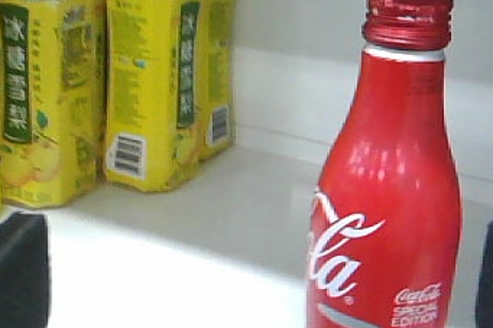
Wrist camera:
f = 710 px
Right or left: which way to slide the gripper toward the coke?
right

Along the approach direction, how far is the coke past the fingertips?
9.4 centimeters

